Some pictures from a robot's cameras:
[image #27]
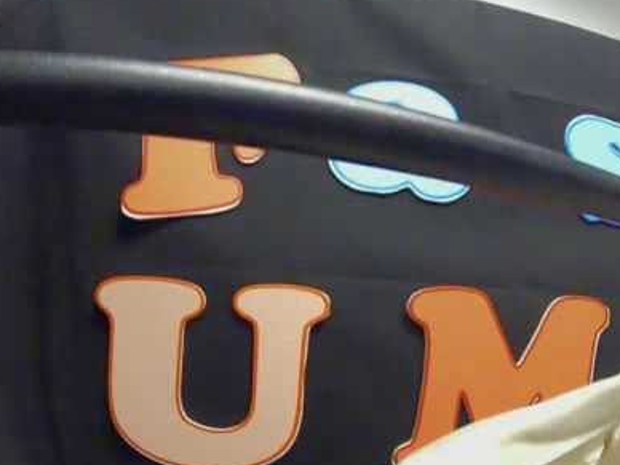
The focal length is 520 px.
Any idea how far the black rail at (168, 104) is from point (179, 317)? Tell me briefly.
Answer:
About 60.9 centimeters.
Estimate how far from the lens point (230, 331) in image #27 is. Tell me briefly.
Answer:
Somewhere near 67.1 centimeters.
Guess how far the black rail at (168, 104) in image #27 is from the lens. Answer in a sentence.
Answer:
Its depth is about 9.8 centimeters.
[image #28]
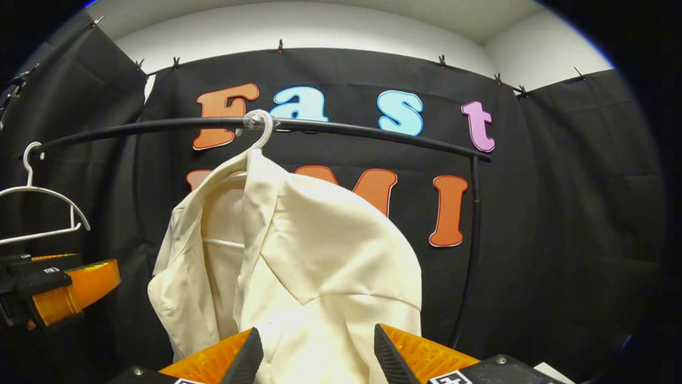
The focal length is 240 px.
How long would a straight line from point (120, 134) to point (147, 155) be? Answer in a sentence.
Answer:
It comes to 78.1 centimeters.
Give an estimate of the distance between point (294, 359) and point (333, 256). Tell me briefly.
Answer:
Somewhere around 13.4 centimeters.
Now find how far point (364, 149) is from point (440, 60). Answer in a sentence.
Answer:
That's roughly 88.2 centimeters.
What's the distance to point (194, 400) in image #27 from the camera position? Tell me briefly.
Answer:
Depth: 64.0 centimeters.
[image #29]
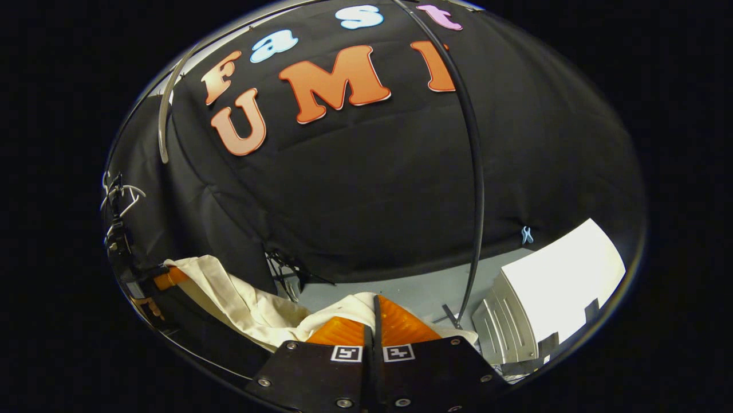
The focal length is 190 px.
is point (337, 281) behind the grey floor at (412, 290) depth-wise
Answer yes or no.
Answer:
Yes
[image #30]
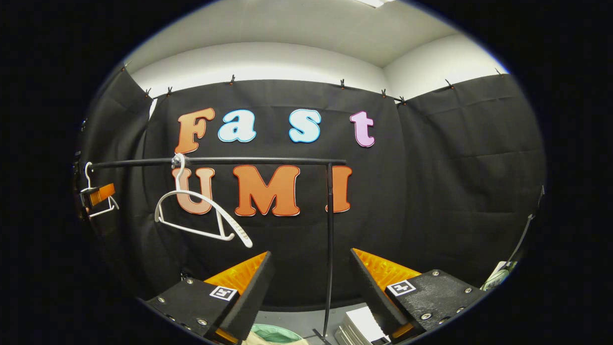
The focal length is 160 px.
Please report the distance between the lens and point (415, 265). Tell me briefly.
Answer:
Depth: 86.9 centimeters.
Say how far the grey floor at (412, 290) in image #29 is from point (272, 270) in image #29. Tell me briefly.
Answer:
100.2 centimeters
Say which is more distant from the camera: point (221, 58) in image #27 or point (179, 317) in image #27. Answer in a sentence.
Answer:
Point (221, 58) in image #27 is more distant.
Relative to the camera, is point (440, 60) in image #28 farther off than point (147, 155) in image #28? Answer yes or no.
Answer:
Yes
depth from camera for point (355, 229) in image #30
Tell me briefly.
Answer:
Close to 97.5 centimeters.
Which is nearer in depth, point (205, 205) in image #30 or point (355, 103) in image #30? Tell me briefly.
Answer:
Point (205, 205) in image #30, it seems.
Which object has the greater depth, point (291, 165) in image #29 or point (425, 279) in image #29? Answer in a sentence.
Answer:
I'd go with point (425, 279) in image #29.
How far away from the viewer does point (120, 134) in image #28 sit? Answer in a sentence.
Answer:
The camera is 22.8 centimeters from point (120, 134) in image #28.
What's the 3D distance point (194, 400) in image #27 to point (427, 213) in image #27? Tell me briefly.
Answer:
Somewhere around 44.8 centimeters.
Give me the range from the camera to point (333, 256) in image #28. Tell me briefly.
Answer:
Maybe 23.8 centimeters.
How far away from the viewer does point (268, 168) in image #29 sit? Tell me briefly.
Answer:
Roughly 71.2 centimeters from the viewpoint.
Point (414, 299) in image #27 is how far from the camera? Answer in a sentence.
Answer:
Its depth is about 69.0 centimeters.
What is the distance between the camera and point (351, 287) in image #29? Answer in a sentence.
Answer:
Point (351, 287) in image #29 sits about 120.1 centimeters away.
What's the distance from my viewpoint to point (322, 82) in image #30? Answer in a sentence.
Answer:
Point (322, 82) in image #30 sits about 107.7 centimeters away.
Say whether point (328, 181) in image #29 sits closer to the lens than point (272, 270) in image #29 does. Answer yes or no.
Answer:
Yes
